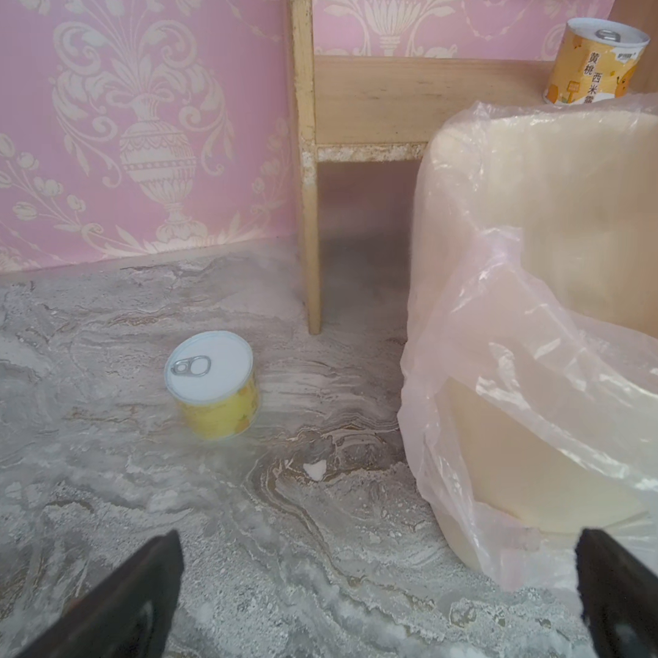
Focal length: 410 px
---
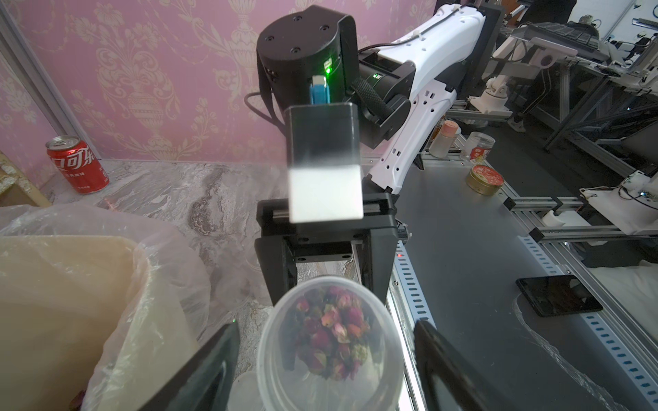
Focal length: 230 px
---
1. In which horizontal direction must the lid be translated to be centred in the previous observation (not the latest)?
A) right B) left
A
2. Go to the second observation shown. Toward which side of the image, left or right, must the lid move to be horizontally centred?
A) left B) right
A
